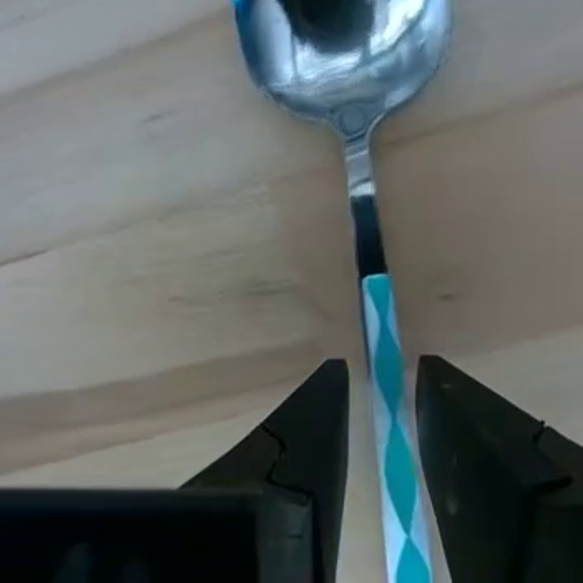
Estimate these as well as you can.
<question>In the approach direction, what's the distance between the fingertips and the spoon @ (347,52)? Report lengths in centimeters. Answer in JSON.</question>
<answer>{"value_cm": 0.7}</answer>
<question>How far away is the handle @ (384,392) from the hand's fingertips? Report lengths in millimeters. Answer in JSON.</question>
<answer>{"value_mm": 8}</answer>
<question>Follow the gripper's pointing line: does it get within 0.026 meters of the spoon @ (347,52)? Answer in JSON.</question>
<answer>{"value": false}</answer>
